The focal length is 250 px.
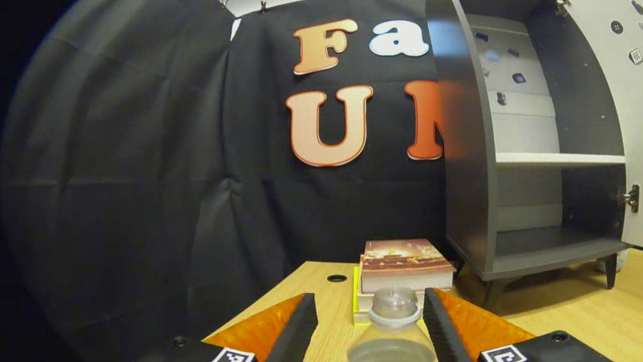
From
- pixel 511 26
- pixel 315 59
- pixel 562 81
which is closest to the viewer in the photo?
pixel 562 81

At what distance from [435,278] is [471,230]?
13.2 centimetres

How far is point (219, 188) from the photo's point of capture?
0.856 meters

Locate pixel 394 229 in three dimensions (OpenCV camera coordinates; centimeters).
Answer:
(23.9, 18.4, 78.0)

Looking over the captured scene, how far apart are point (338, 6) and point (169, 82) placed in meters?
0.827

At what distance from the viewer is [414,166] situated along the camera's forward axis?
0.749 metres

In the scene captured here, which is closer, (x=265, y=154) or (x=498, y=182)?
(x=498, y=182)

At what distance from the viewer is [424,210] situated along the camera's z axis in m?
0.742

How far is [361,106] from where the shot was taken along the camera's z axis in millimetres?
808

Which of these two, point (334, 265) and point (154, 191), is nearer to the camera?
point (154, 191)

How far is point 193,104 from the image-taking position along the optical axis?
0.789 m

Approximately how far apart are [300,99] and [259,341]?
900 millimetres

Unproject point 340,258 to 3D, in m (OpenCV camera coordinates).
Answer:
(0.061, 0.317, 0.857)

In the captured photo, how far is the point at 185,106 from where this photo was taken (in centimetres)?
75.4

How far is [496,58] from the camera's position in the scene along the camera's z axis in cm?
54.5

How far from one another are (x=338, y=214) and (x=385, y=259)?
0.339m

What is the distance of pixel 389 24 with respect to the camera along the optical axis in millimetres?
814

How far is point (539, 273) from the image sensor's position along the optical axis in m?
0.424

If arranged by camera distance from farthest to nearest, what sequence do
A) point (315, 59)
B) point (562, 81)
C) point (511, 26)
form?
1. point (315, 59)
2. point (511, 26)
3. point (562, 81)

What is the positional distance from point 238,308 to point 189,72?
1004 millimetres

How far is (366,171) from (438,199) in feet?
0.842

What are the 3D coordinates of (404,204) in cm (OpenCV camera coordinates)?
(26.5, 8.8, 76.5)

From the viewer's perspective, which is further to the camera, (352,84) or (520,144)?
(352,84)
